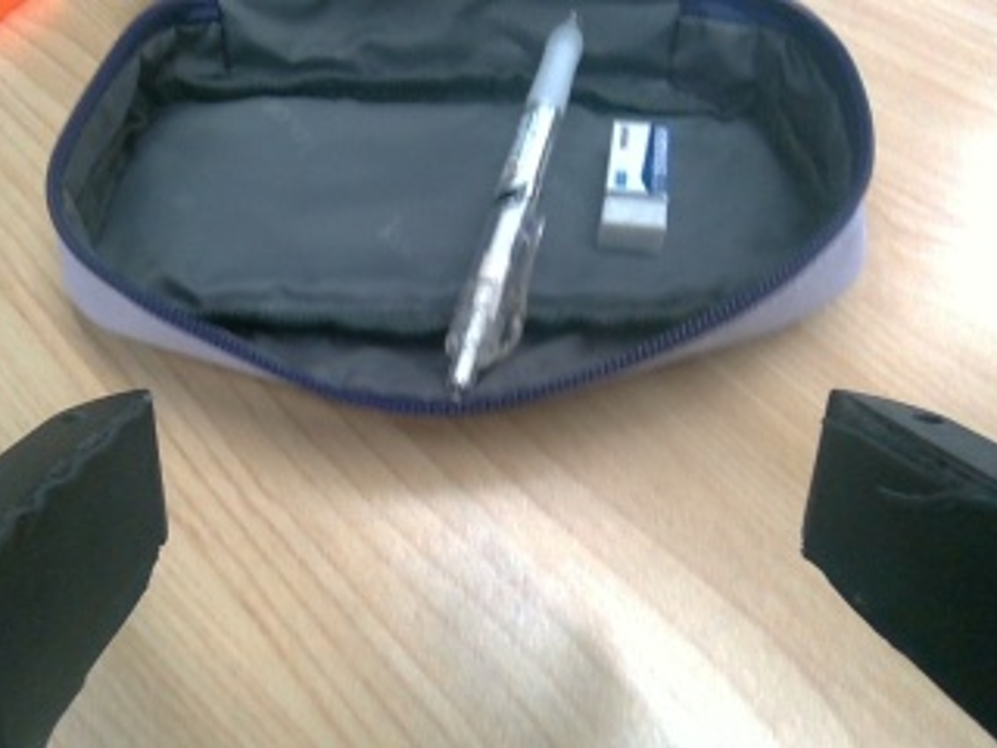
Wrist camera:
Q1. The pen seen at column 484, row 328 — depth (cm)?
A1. Its depth is about 16 centimeters.

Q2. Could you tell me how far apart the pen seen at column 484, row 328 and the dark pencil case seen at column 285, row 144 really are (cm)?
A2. That's roughly 10 centimeters.

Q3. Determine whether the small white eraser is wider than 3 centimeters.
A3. No

